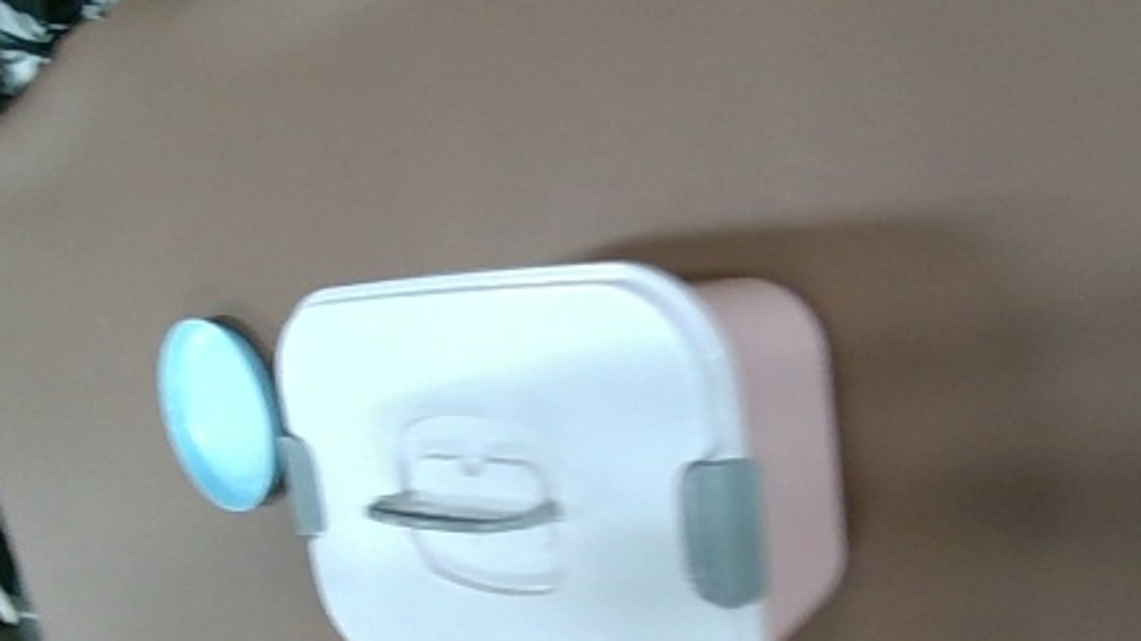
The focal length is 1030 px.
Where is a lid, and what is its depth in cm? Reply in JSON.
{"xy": [215, 385], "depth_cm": 94.1}
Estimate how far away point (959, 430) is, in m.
0.528
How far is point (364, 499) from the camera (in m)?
0.605
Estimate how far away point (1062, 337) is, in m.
0.485
